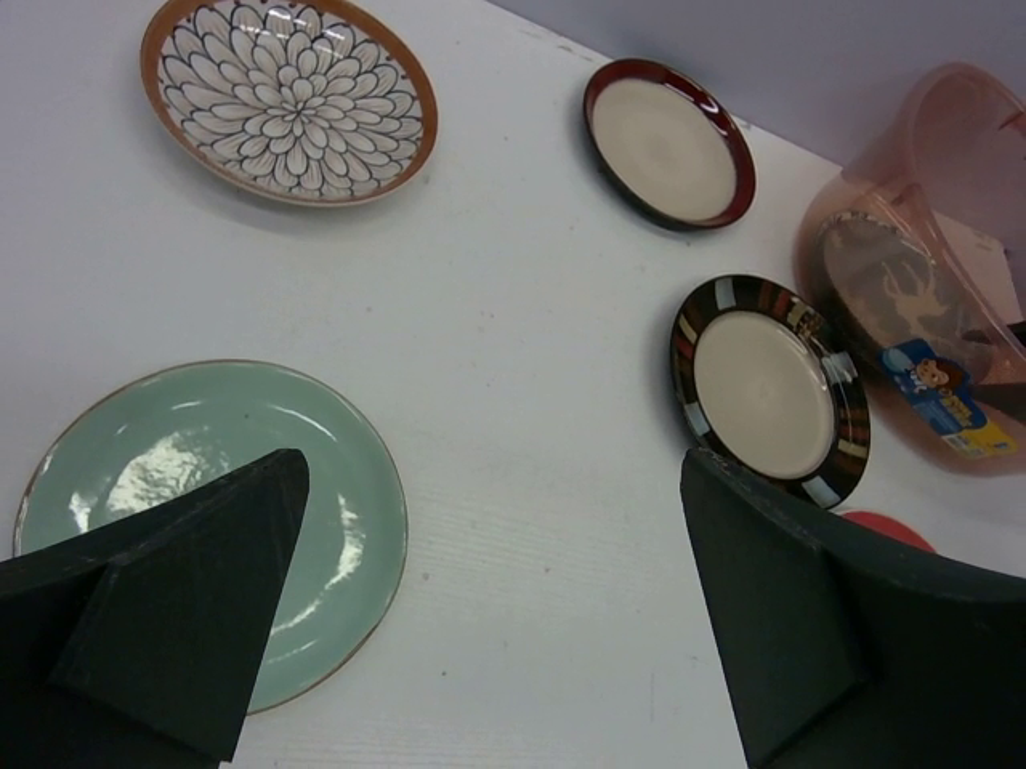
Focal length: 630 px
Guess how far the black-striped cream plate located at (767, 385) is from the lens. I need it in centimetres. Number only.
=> 56.3
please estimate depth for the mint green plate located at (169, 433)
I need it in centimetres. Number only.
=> 35.7
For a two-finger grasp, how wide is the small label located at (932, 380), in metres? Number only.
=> 0.049
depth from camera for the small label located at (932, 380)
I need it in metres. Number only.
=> 0.547
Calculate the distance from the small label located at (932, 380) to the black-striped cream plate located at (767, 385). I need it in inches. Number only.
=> 5.6
